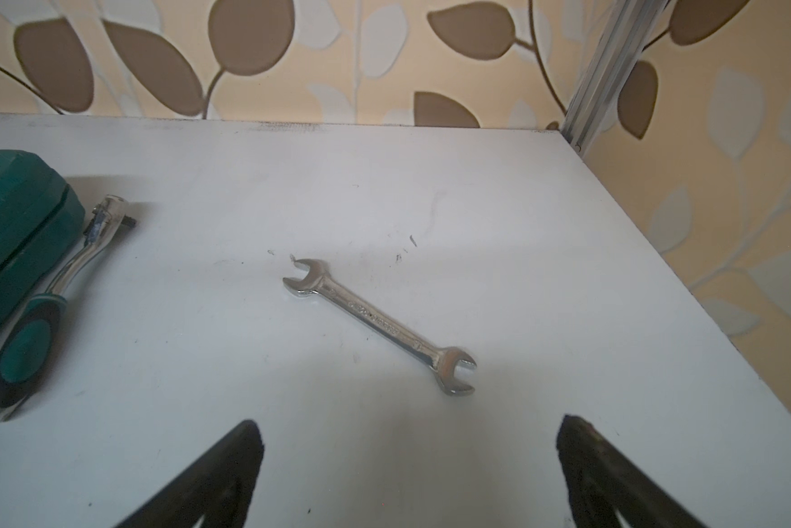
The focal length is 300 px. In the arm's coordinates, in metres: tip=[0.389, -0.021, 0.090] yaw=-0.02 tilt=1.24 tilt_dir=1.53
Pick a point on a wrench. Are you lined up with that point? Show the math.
Wrench: pixel (377, 324)
Spot straight below the gripper: (391, 493)
Gap right in the picture ≈ -0.012 m
Gap up in the picture ≈ 0.085 m
Picture right, in the arm's axes = (cos(yaw), sin(yaw)) = (cos(-0.02), sin(-0.02)) = (1.000, -0.020)
Picture up, in the arm's axes = (-sin(yaw), cos(yaw)) = (0.020, 1.000)
Move = gap right · picture right + gap up · picture up = -0.012 · (1.000, -0.020) + 0.085 · (0.020, 1.000) = (-0.010, 0.085) m
Goal = tip + move = (0.389, -0.021) + (-0.010, 0.085) = (0.379, 0.064) m
Distance to move = √((-0.010)² + 0.085²) = 0.086 m
Lined up (within 0.02 m)? 0.086 ≥ 0.02, so no
